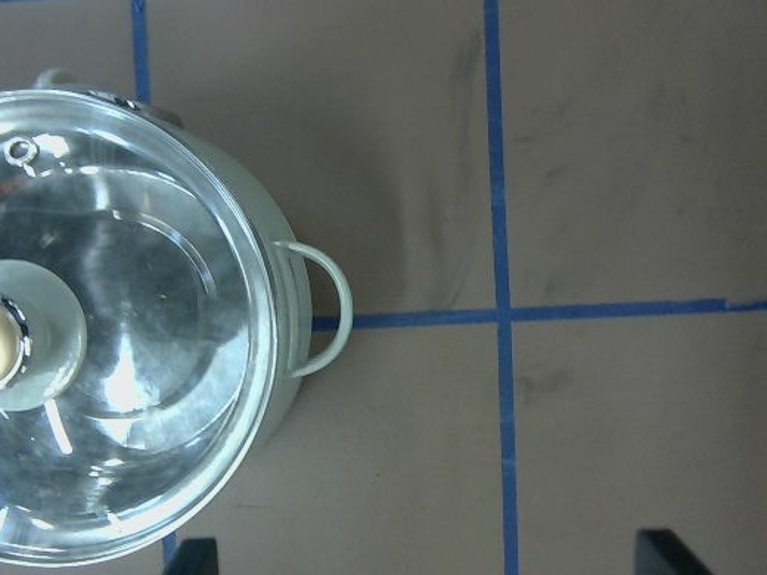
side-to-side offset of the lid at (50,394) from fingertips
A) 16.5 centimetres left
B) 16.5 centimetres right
A
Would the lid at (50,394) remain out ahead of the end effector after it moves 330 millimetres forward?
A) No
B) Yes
A
